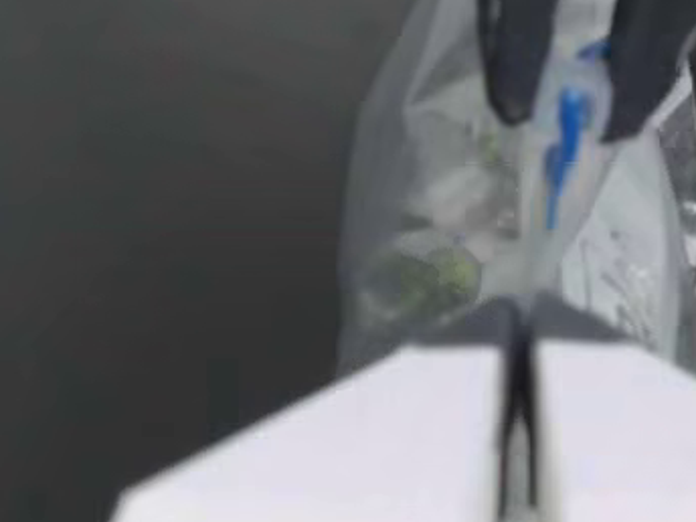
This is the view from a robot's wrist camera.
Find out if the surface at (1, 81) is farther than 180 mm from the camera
yes
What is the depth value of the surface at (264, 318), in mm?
293 mm
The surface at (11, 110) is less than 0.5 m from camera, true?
yes
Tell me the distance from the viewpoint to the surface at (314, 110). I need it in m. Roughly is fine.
0.33 m
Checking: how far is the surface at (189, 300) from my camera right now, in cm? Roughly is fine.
30 cm
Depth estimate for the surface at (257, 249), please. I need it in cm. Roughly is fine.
30 cm
